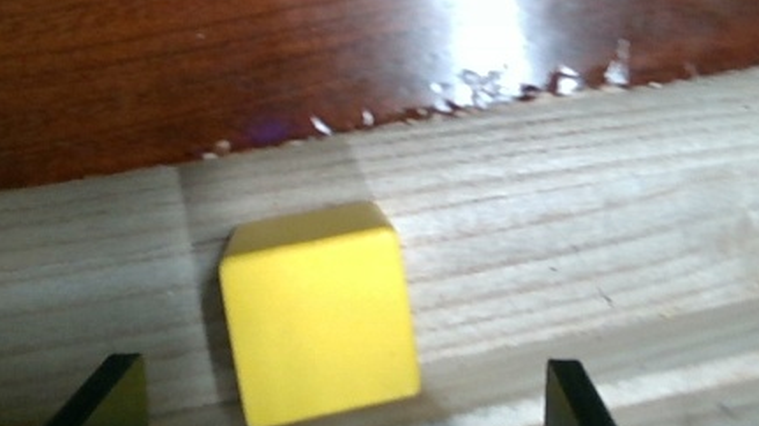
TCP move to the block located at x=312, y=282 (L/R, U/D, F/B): Left by 1 cm, then up by 2 cm, then forward by 2 cm
